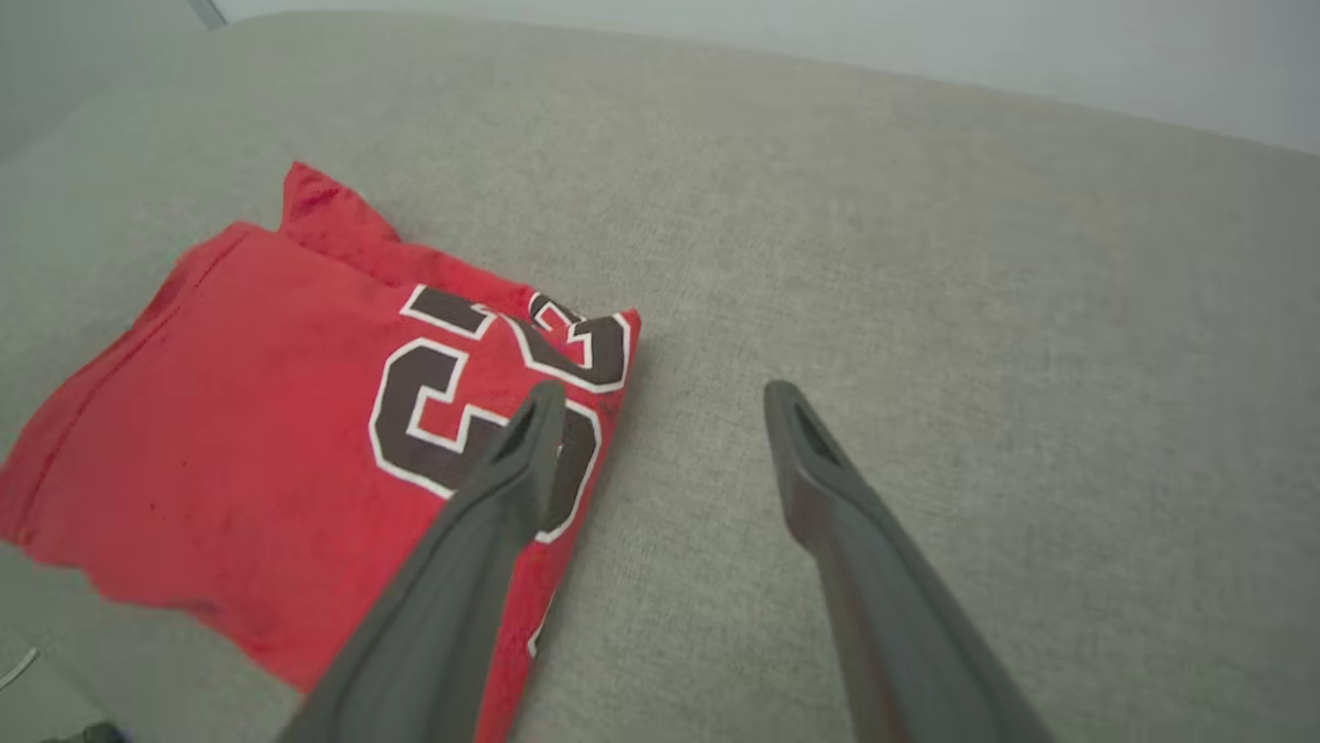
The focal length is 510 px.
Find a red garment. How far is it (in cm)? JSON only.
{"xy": [235, 467], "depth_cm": 17.1}
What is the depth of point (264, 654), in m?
0.16
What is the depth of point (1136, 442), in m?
0.18
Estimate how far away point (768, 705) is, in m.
0.15
